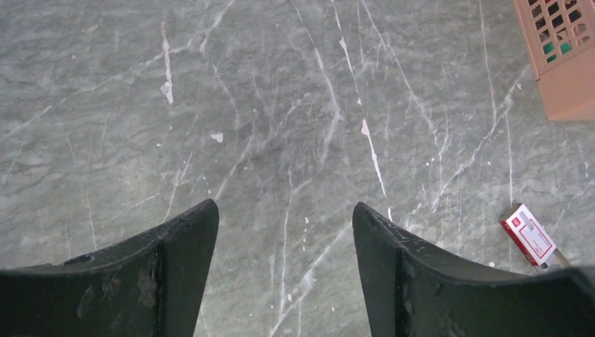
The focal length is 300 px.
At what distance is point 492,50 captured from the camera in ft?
1.474

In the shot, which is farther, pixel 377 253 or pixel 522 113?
pixel 522 113

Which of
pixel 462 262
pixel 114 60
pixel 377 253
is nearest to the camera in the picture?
pixel 462 262

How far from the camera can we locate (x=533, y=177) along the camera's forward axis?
411mm

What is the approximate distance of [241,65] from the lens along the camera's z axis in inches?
14.41

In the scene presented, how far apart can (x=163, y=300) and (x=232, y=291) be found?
237 mm

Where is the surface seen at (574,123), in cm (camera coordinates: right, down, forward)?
(41.5, -7.0, 44.8)

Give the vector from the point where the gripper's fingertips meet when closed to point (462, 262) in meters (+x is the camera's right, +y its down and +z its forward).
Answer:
(0.050, 0.007, -0.070)

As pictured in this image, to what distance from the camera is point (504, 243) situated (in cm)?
38.0

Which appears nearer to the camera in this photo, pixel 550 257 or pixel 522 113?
pixel 550 257

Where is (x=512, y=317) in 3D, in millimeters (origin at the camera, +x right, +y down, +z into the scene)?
(32, 22, 45)

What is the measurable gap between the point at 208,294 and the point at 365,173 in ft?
0.718

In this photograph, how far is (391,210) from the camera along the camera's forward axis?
0.361 metres

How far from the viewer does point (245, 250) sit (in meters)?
0.319

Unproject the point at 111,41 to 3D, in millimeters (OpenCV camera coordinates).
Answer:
(-211, -147, 342)

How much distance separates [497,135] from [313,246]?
301mm

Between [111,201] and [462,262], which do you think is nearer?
[462,262]

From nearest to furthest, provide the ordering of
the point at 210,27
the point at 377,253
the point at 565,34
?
the point at 377,253 → the point at 210,27 → the point at 565,34

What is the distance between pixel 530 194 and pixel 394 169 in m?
0.200

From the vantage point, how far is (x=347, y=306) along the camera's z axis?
32.6cm

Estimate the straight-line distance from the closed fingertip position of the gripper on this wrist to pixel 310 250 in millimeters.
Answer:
197

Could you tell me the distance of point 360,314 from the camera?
0.327 m

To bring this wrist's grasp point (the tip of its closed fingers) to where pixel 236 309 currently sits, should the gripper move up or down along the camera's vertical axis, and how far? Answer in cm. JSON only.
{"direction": "down", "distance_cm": 12.3}

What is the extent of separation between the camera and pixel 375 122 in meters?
0.383

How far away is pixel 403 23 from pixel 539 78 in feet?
0.735

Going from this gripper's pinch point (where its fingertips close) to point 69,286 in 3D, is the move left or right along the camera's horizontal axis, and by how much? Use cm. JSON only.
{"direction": "left", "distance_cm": 3.4}

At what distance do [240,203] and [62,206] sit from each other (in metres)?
0.174
